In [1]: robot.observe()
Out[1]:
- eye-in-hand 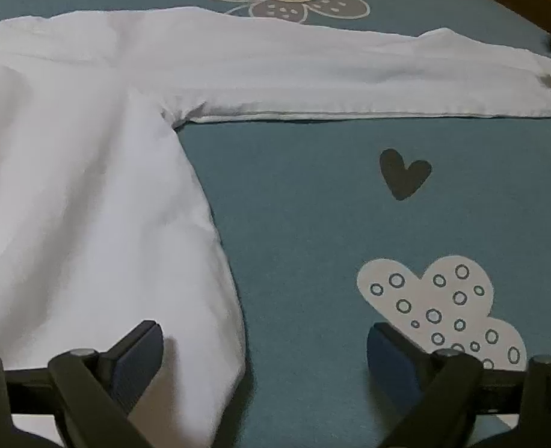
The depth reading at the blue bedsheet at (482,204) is 27.2cm.
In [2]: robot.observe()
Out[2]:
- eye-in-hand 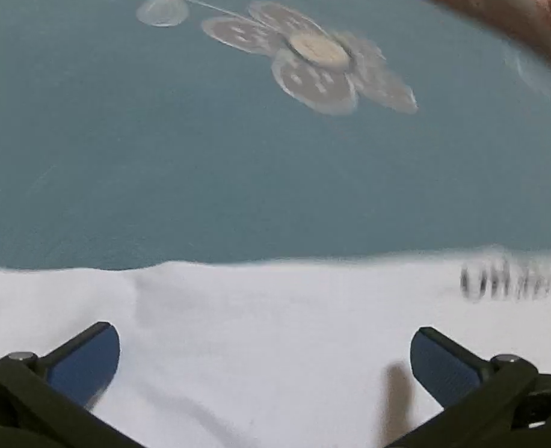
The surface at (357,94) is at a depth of 31.1cm.
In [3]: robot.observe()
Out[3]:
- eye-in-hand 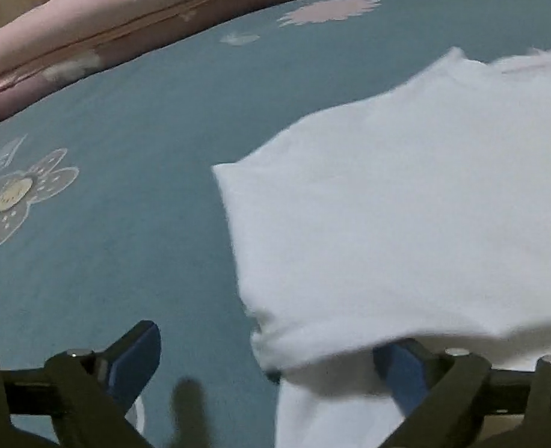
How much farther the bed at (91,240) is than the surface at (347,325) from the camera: 15.0cm.
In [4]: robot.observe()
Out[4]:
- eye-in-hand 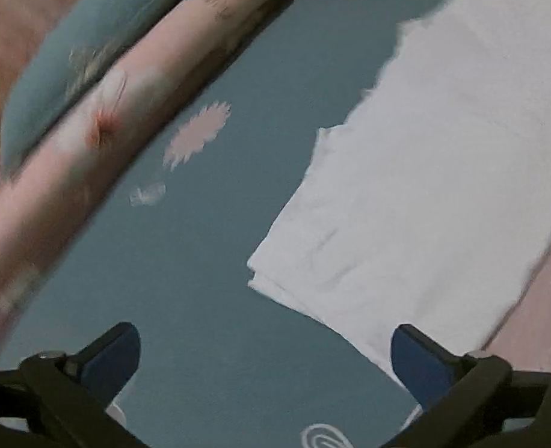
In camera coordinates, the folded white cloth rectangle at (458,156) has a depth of 35.7cm.
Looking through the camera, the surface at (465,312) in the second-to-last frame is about 13.8cm away.
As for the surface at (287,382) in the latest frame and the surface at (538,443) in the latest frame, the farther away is the surface at (287,382) in the latest frame.
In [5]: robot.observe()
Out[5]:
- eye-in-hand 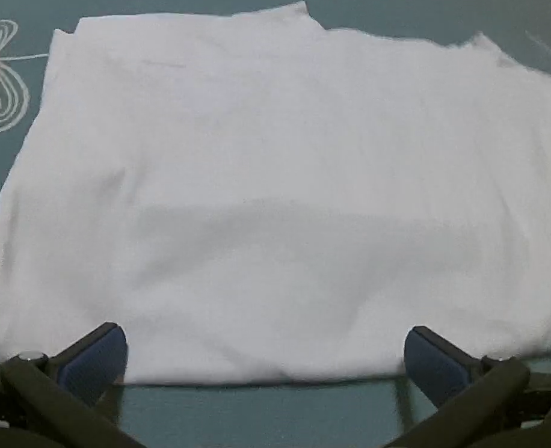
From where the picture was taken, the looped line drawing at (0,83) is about 22.6cm away.
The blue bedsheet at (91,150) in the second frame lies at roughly 19.9cm from the camera.
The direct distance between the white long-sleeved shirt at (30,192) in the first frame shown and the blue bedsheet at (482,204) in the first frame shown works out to 27.2cm.
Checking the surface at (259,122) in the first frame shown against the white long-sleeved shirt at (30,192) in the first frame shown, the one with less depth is the white long-sleeved shirt at (30,192) in the first frame shown.
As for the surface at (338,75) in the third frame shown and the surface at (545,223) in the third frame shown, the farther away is the surface at (338,75) in the third frame shown.
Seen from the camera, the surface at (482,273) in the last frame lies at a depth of 19.1cm.
